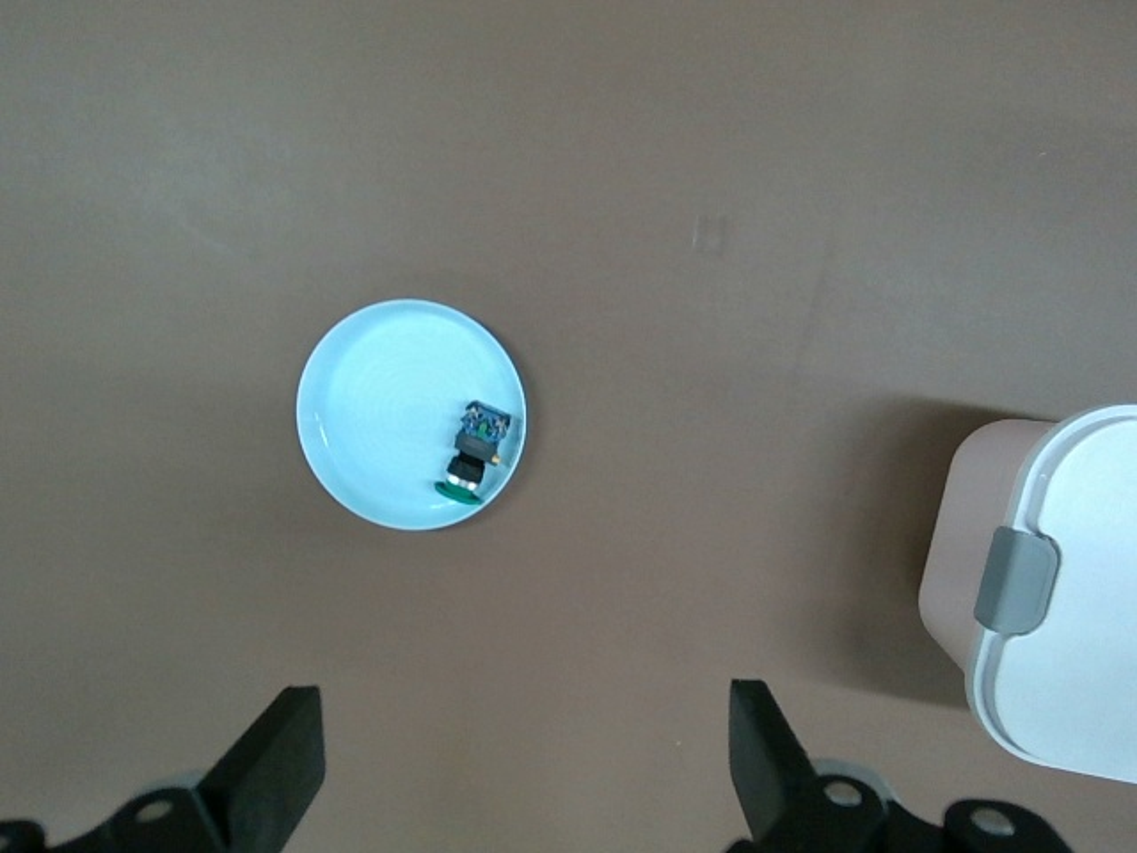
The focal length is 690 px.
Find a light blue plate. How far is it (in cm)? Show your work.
Location: (373, 400)
Edge pixels: (329, 333), (494, 498)
Apparent size = sqrt((494 - 329)^2 + (498 - 333)^2) = 233 px
True size ≈ 18.3 cm
Depth = focal length * true size / apparent size = 690 * 18.3 / 233 = 54.2 cm
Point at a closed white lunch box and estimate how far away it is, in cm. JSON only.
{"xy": [1068, 606], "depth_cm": 41.9}
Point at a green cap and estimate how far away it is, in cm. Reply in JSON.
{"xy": [478, 450], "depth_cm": 53.8}
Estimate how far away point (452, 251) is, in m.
0.544
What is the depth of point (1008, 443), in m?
0.470
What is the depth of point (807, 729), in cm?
59.7
